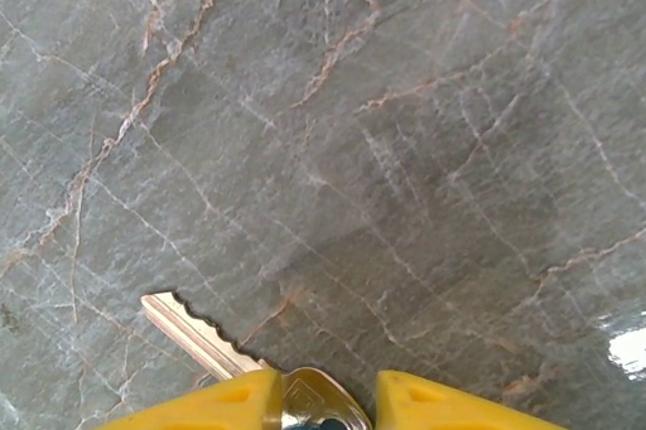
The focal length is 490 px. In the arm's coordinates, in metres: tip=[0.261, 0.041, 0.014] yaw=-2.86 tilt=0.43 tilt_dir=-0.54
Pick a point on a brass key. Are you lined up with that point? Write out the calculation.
Brass key: at (316, 399)
Going straight down, the gripper lands at: (332, 388)
Offset right in the image ≈ -0.003 m
Offset up in the image ≈ -0.003 m
Image right, in the arm's axes = (cos(yaw), sin(yaw)) = (cos(-2.86), sin(-2.86)) = (-0.961, -0.278)
Image up, in the arm's axes = (-sin(yaw), cos(yaw)) = (0.278, -0.961)
Move = offset right × image right + offset up × image up = -0.003 × (-0.961, -0.278) + (-0.003) × (0.278, -0.961) = (0.002, 0.004) m
Target = tip + move = (0.261, 0.041) + (0.002, 0.004) = (0.263, 0.045) m
Distance to move = √(0.002² + 0.004²) = 0.004 m
Lined up (within 0.02 m)? 0.004 < 0.02, so yes
